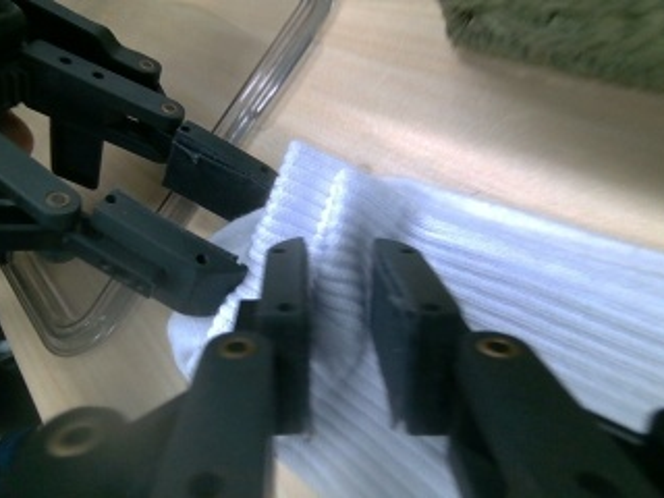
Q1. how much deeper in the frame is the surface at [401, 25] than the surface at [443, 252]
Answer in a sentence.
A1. Taking the surface at [443, 252] as the reference, the surface at [401, 25] is farther away by 1.5 inches.

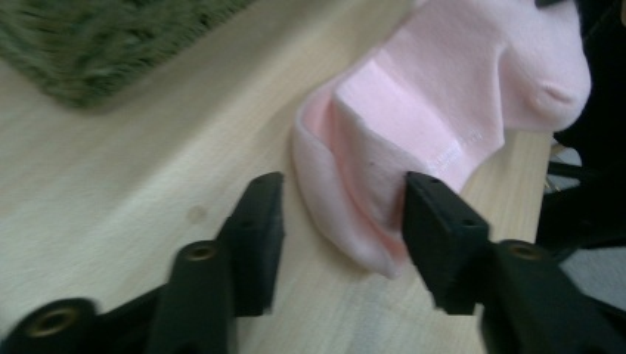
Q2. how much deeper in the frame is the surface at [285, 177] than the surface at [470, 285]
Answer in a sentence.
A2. Taking the surface at [470, 285] as the reference, the surface at [285, 177] is farther away by 2.2 inches.

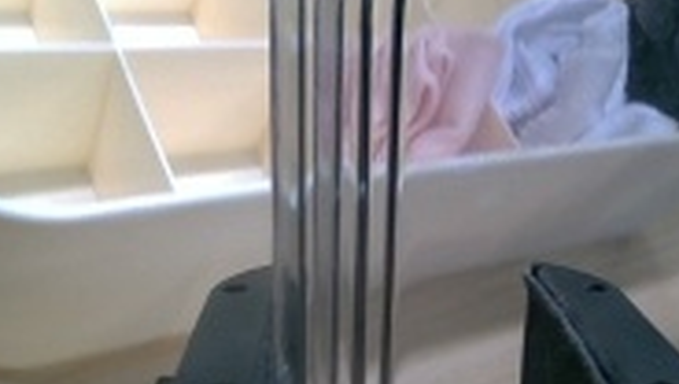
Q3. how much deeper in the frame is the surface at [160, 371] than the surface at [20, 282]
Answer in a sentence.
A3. Taking the surface at [20, 282] as the reference, the surface at [160, 371] is farther away by 2.0 inches.

